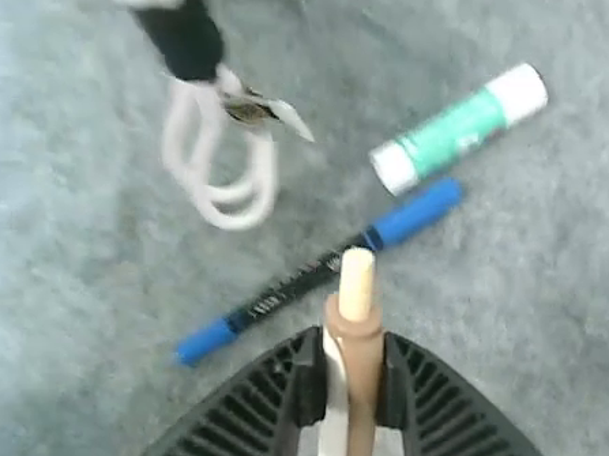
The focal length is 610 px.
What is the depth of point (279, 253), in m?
0.274
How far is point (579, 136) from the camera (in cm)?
28.3
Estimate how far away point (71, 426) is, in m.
0.260
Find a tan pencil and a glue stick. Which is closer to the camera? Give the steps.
Tan pencil: pixel (353, 328), depth: about 12.0 cm
Glue stick: pixel (511, 97), depth: about 26.9 cm
Compare the depths: 12.0 < 26.9
Closer to the camera: tan pencil
